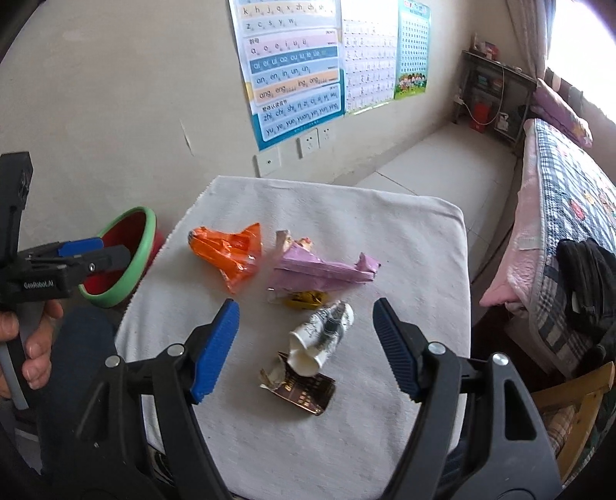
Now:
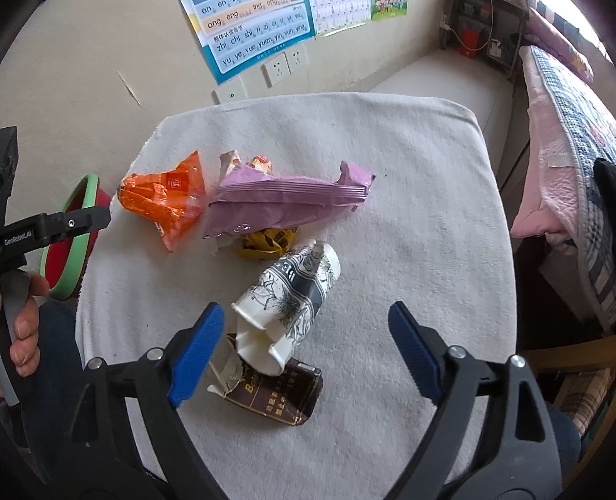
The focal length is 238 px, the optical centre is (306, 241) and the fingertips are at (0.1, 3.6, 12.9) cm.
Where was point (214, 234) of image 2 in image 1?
[276, 289]
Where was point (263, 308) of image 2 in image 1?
[309, 336]
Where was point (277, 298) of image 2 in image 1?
[317, 332]
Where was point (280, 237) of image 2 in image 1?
[317, 296]
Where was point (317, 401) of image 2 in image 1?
[330, 401]
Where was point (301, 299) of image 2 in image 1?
[330, 334]
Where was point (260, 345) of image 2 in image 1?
[303, 358]
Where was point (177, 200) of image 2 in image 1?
[238, 256]
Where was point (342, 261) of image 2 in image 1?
[354, 315]
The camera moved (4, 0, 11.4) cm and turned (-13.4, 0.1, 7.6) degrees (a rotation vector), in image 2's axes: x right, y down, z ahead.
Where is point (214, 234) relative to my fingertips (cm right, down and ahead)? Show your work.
Same point in image 1: (276, 289)
Lens distortion: too large to triangulate
Depth by eye ~ 17.8 cm
Right of the camera ~ -7.3 cm
Down from the camera ~ -0.5 cm
From the fingertips = (right, down, depth) - fingertips = (-7.3, -0.5, 17.8) - (0.1, 3.6, 12.9) = (-7.4, -4.1, 4.9) cm
If I closed now, would that point be between the fingertips? no
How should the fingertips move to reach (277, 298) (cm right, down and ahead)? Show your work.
Same point in image 1: (317, 332)
Lens distortion: too large to triangulate
Depth by eye ~ 14.3 cm
Right of the camera ~ -1.8 cm
Down from the camera ~ 3.6 cm
From the fingertips = (right, down, depth) - fingertips = (-1.8, 3.6, 14.3) - (0.1, 3.6, 12.9) = (-1.9, 0.0, 1.4) cm
If I closed now, would that point be between the fingertips? maybe
